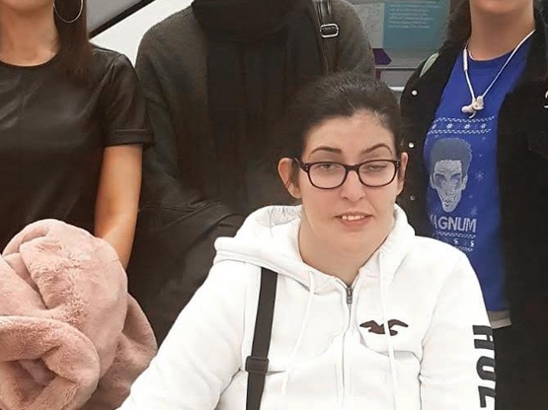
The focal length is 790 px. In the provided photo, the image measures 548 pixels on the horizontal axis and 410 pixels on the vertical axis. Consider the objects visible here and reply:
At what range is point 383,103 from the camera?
125cm

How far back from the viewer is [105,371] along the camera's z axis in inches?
51.7

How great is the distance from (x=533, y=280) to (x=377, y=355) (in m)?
0.35

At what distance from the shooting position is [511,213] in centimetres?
138

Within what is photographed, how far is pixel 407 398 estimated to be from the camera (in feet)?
4.02

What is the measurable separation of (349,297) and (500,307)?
1.16ft

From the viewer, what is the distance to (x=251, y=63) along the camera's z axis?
57.6 inches

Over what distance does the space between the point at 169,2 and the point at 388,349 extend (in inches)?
122

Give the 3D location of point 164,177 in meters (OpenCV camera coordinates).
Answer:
(-0.20, -0.05, 1.47)

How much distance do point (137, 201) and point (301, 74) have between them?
0.38m

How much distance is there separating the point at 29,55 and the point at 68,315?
51cm

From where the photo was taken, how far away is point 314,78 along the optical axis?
1.47 metres

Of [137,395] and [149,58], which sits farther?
[149,58]

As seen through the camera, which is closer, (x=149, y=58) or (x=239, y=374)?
(x=239, y=374)

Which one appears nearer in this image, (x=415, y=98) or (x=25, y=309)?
(x=25, y=309)

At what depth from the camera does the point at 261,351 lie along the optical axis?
48.6 inches

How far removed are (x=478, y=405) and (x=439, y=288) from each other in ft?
0.61

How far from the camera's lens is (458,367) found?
122cm

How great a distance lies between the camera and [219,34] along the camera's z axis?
1.47 meters

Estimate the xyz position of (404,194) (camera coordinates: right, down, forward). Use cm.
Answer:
(25, -2, 154)

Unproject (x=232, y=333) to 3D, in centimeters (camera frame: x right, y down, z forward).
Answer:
(-7, 20, 125)
